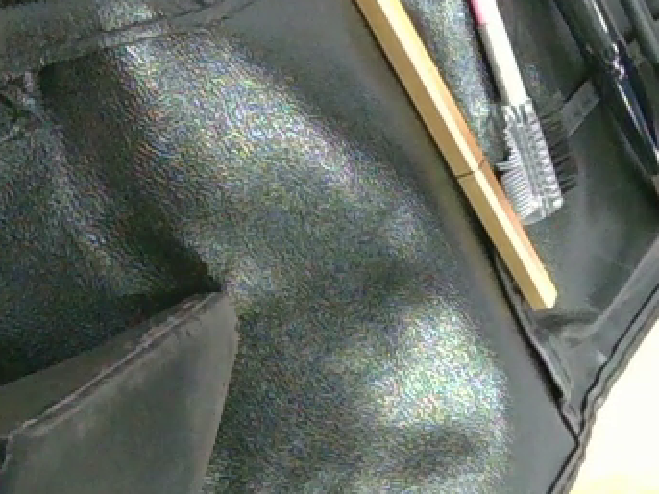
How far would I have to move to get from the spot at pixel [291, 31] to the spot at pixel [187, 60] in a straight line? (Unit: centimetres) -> About 2.4 cm apart.
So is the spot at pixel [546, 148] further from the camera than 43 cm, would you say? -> No
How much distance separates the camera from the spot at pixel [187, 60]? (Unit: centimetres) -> It's roughly 14.6 cm from the lens.
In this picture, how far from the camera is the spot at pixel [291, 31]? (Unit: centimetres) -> Close to 16.0 cm.
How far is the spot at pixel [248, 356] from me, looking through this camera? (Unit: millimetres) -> It's about 158 mm away.
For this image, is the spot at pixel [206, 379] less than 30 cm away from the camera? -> Yes
